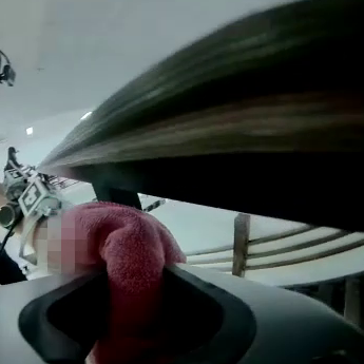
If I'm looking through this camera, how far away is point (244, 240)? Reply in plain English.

The z-distance from the camera to point (244, 240) is 1.881 m.

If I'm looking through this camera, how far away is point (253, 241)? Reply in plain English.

The z-distance from the camera to point (253, 241) is 1.927 m.

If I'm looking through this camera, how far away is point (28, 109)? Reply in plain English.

The z-distance from the camera to point (28, 109) is 2.637 m.

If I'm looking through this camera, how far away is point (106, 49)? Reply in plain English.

The z-distance from the camera to point (106, 49) is 3.234 m.

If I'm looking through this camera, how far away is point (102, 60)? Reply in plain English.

The z-distance from the camera to point (102, 60) is 3.489 m.

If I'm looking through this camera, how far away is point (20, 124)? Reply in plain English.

The z-distance from the camera to point (20, 124) is 2.625 m.

